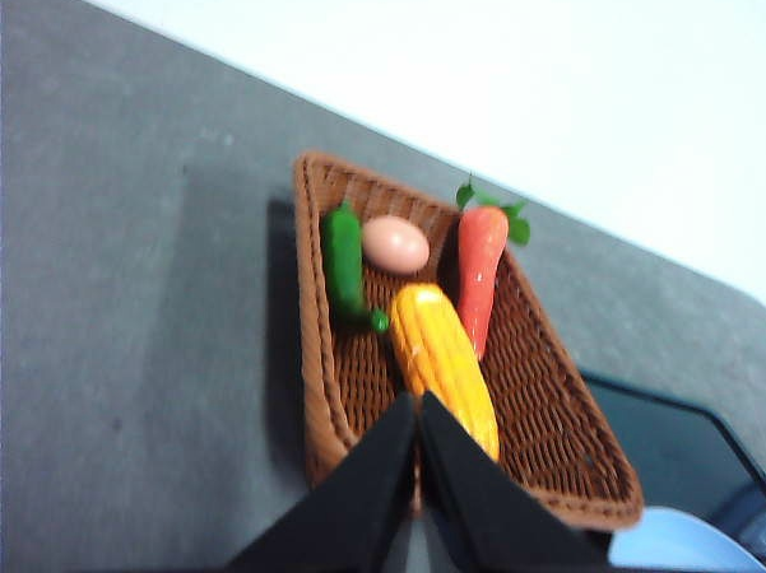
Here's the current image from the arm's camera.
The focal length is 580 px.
In which lateral direction, left or right, does the carrot @ 481,275 sit relative to the gripper?
A: right
B: left
A: right
can u tell if the brown wicker basket @ 552,457 is left or right of gripper
A: right
B: left
A: right
Distance of the corn @ 444,359 from the gripper fingertips?
A: 21cm
B: 76cm
C: 40cm
A: 21cm
teleop check: sideways distance from claw to the peach-coloured egg @ 395,246? [centimetres]
2cm left.
Report the distance the green vegetable @ 343,261 lies ahead of the fingertips along the gripper's heading.
A: 8cm
B: 26cm
C: 15cm
D: 47cm
B: 26cm
Looking at the wrist feed, should the fingers be moved up or down to point at the brown wicker basket @ 552,457?
A: down
B: up
A: down
distance camera the carrot @ 481,275
A: 69cm
B: 45cm
B: 45cm
Compute the distance along the gripper's forward axis from the finger tips to the brown wicker basket @ 552,457.
A: 41cm
B: 19cm
B: 19cm
